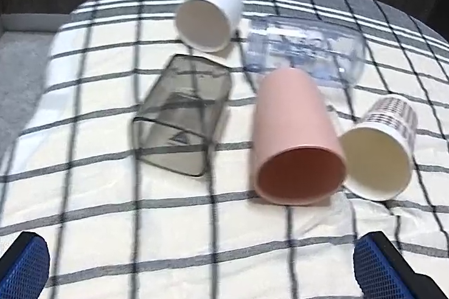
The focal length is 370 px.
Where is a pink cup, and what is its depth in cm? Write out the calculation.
Location: (298, 165)
Opposite edges: (298, 69), (298, 205)
Size in pixels = 205 - 69 = 136 px
Actual size ≈ 12.0 cm
Depth = focal length * actual size / size in pixels = 370 * 12.0 / 136 = 32.6 cm
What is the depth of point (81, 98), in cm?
36.1
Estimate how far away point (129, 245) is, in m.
0.267
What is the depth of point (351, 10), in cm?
51.9
